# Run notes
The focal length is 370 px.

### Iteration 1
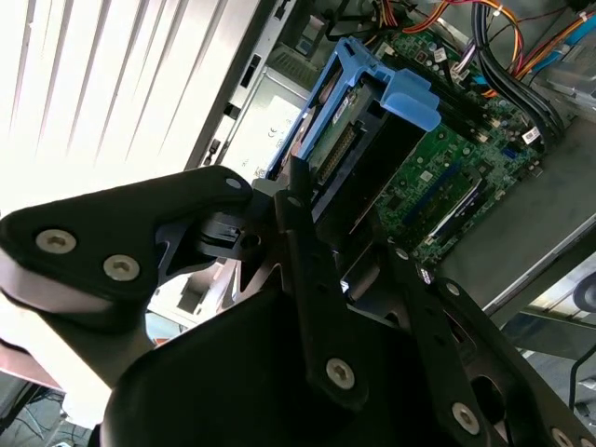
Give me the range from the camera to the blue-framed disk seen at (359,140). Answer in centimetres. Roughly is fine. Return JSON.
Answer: {"result_cm": 13}
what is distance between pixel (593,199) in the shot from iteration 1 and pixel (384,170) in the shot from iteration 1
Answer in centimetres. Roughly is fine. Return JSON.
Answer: {"result_cm": 33}
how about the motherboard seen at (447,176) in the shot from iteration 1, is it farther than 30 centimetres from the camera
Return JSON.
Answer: {"result": true}

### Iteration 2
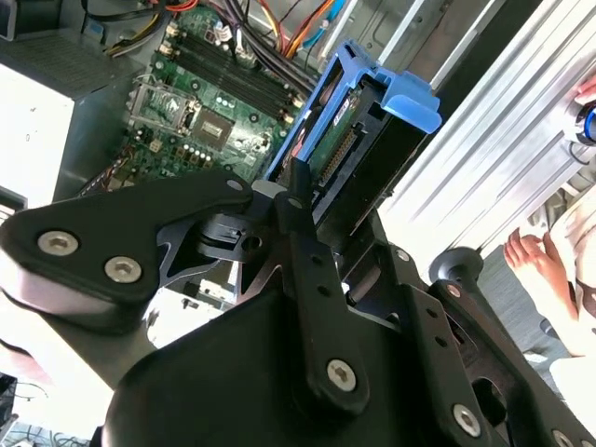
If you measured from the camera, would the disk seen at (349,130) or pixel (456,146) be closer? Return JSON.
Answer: {"result": "disk seen at (349,130)"}
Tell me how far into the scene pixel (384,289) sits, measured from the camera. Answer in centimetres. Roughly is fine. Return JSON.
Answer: {"result_cm": 12}
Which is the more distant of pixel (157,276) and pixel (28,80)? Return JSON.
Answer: {"result": "pixel (28,80)"}
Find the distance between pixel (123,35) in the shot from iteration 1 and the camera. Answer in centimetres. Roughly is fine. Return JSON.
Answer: {"result_cm": 44}
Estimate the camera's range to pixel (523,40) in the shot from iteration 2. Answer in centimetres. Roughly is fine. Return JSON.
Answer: {"result_cm": 40}
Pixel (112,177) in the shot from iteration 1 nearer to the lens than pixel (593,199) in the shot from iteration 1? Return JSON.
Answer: {"result": false}
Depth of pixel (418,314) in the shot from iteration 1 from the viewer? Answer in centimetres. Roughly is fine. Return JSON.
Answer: {"result_cm": 9}
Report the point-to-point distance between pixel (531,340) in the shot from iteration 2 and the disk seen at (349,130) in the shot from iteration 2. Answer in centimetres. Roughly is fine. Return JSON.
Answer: {"result_cm": 222}
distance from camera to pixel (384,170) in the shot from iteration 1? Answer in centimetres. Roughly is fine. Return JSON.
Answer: {"result_cm": 13}
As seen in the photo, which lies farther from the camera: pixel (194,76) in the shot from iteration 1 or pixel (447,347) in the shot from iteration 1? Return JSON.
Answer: {"result": "pixel (194,76) in the shot from iteration 1"}
